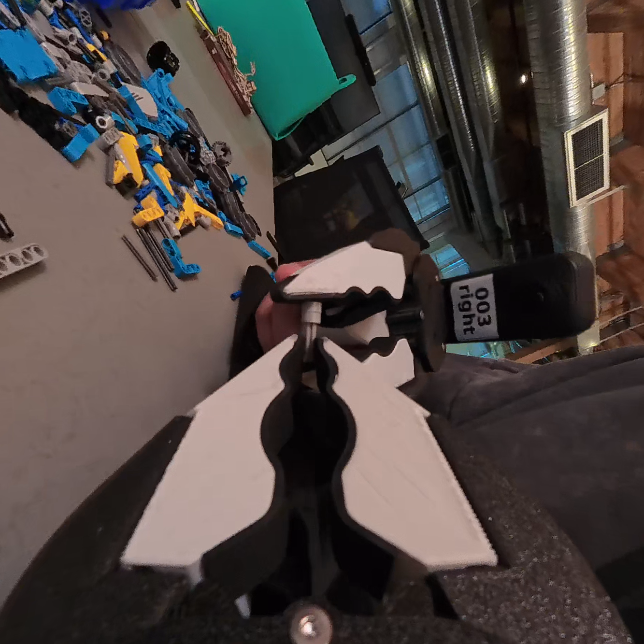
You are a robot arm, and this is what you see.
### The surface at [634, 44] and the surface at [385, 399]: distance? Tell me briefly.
Best guess: 192.6in.

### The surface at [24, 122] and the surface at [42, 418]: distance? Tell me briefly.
Best guess: 7.0in.

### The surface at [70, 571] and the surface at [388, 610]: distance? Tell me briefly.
Best guess: 2.0in.

